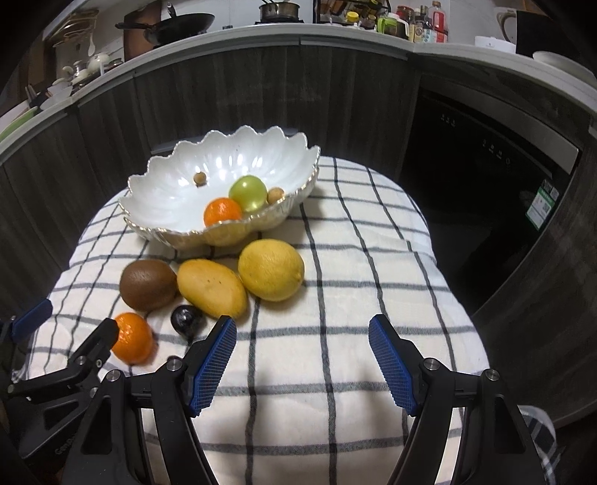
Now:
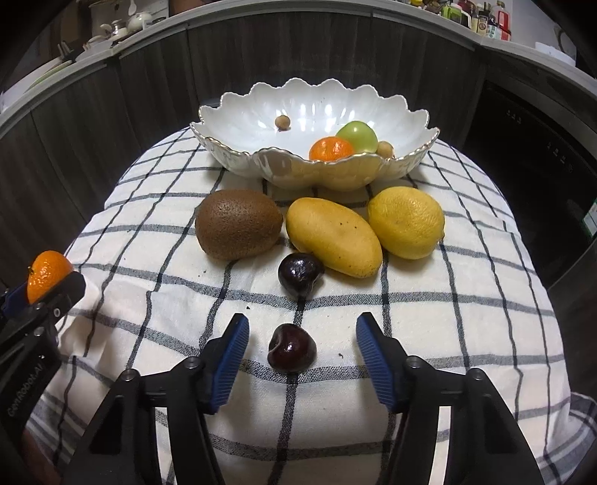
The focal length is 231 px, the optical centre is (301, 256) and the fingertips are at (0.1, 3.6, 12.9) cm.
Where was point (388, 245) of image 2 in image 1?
[253, 291]
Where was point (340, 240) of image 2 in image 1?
[207, 293]
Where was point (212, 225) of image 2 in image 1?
[126, 290]
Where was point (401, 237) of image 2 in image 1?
[254, 286]
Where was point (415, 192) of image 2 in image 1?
[269, 244]
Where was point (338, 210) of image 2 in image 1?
[209, 269]
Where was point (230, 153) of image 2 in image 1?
[140, 230]
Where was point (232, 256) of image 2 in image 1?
[145, 309]
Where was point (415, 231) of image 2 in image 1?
[262, 281]
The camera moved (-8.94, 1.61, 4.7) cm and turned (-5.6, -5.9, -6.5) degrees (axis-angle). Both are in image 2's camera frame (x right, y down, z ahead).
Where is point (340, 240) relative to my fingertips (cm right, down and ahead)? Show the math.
Same point in image 1: (207, 293)
Lens distortion: too large to triangulate
Depth: about 14.9 cm
Right of the camera = (x - centre x) * depth / focal length = (340 - 301) * 14.9 / 231 = 2.5 cm
Down from the camera = (y - centre y) * depth / focal length = (240 - 256) * 14.9 / 231 = -1.0 cm
From the fingertips = (right, down, depth) - fingertips = (2.5, -1.0, 14.9) - (0.1, 3.6, 12.9) = (2.4, -4.6, 2.0) cm
If I closed now, would that point be between the fingertips? no
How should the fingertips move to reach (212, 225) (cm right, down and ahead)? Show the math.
Same point in image 1: (126, 290)
Lens distortion: too large to triangulate
Depth: about 14.1 cm
Right of the camera: about -5.8 cm
Down from the camera: about -2.0 cm
From the fingertips = (right, down, depth) - fingertips = (-5.8, -2.0, 14.1) - (0.1, 3.6, 12.9) = (-5.9, -5.6, 1.2) cm
If I closed now, would that point be between the fingertips? no
